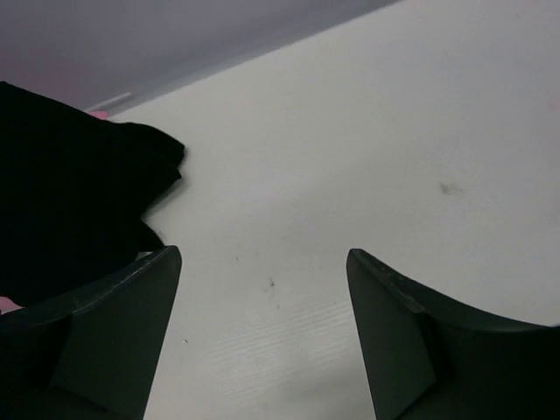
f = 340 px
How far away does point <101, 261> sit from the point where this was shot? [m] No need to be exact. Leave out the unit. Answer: 0.31
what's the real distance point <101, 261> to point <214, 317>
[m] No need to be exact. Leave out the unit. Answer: 0.12
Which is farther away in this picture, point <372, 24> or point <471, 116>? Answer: point <372, 24>
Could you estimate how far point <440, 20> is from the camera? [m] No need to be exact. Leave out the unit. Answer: 0.41
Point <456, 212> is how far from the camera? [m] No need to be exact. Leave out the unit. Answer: 0.32
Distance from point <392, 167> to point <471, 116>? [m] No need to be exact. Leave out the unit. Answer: 0.10
